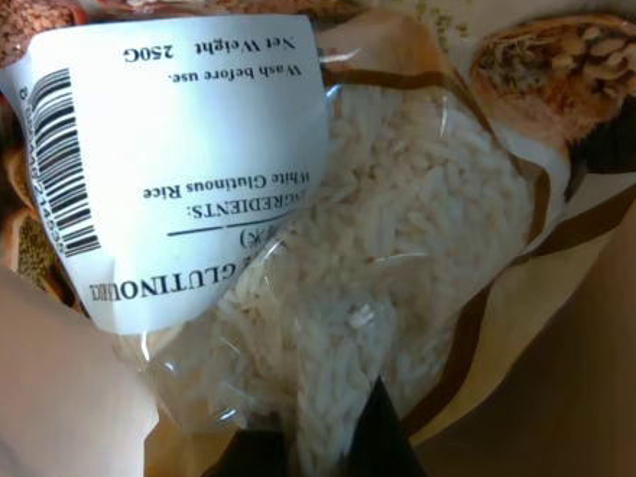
Need depth of point (97, 469) from the camera. Report lengths in meters. Reply in plain English.
Seen from the camera, point (97, 469) lies at a depth of 0.149 m.
Point (5, 382) and point (93, 370): distance? Report lengths in meters. Reply in plain English.
The straight-line distance between point (5, 382) and point (93, 370) is 0.029 m.
What depth does the camera see point (93, 370) at? Report lengths in meters. Reply in plain English.
The image puts point (93, 370) at a depth of 0.149 m.
Would you say point (399, 438) sits under 0.034 m away from the camera?
No
From where this photo was taken, how far away is point (515, 419)? Report lengths in meters. Reply in plain English.
In camera coordinates, point (515, 419) has a depth of 0.160 m.
